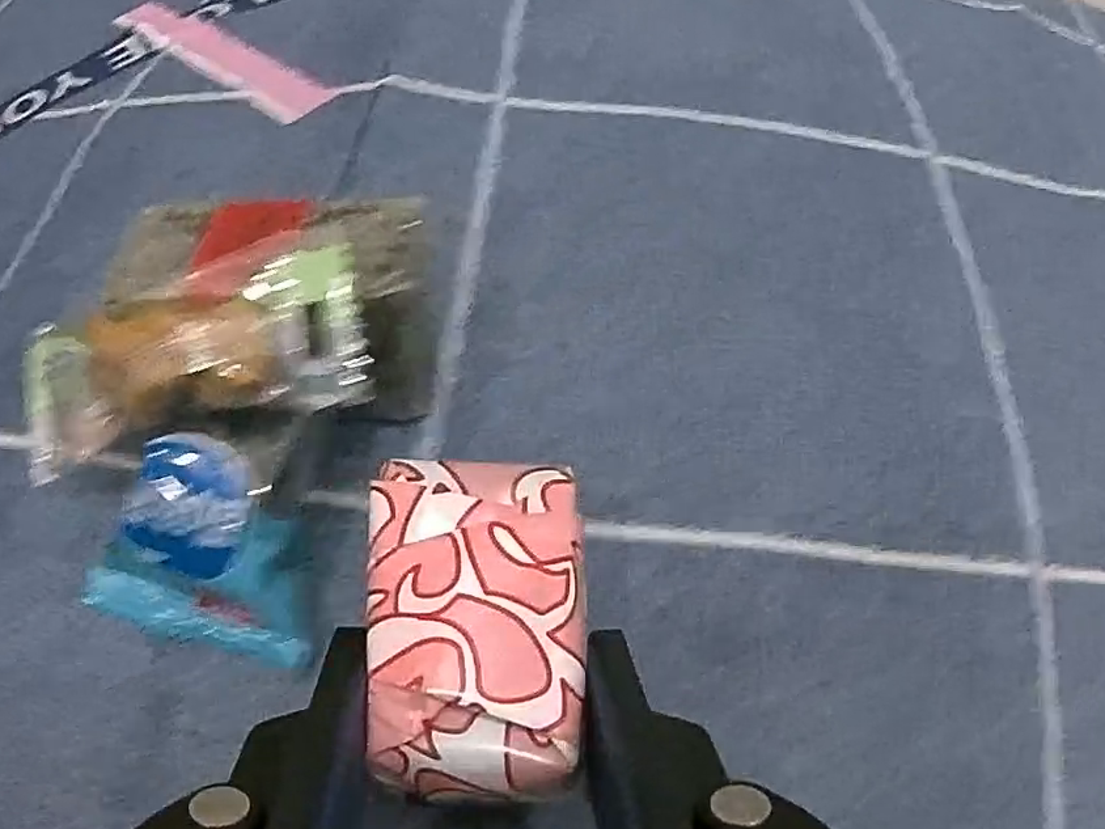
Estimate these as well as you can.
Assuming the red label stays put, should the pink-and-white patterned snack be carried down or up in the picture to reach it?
Up
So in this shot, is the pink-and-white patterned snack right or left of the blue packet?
Right
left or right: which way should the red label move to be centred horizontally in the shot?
Right
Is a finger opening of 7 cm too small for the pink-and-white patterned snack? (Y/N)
N
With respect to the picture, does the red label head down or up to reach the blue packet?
Down
